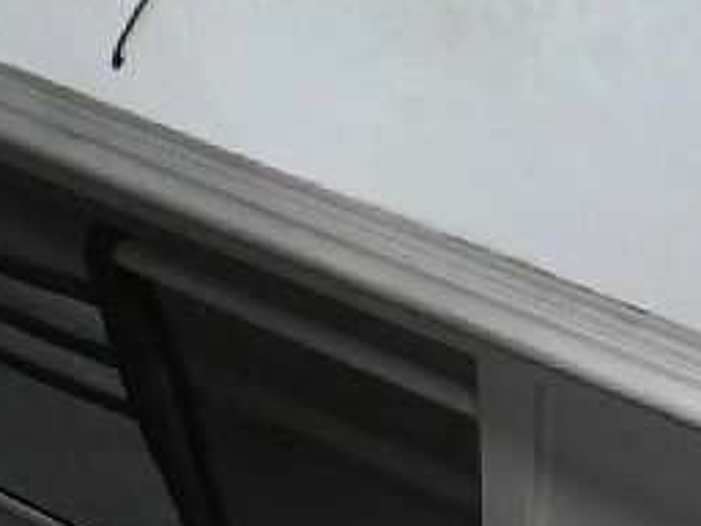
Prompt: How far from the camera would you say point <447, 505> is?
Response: 50 cm.

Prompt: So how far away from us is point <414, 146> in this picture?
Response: 32 cm.

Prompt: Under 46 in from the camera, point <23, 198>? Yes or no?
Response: Yes.

